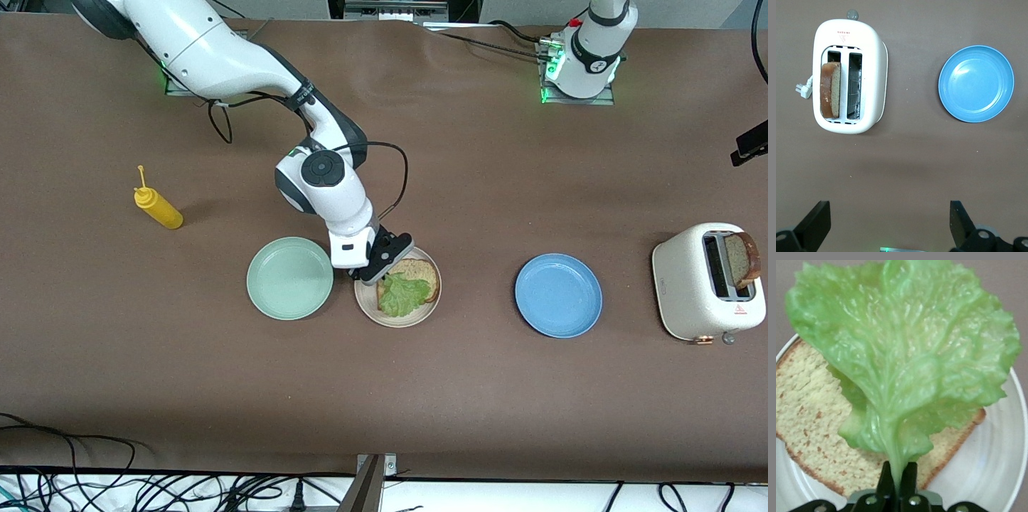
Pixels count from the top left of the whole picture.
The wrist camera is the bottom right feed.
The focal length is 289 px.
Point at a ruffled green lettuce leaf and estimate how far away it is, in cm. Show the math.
Location: (903, 359)
Edge pixels: (830, 264), (966, 421)
Apparent size = sqrt((966 - 830)**2 + (421 - 264)**2) = 208 px
Real size ~ 10.5 cm
Depth = focal length * real size / apparent size = 289 * 10.5 / 208 = 14.6 cm
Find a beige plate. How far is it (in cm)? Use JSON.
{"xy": [1000, 456], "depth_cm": 20.9}
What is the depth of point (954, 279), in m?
0.135
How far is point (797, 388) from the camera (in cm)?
21.1
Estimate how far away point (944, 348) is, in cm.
13.8
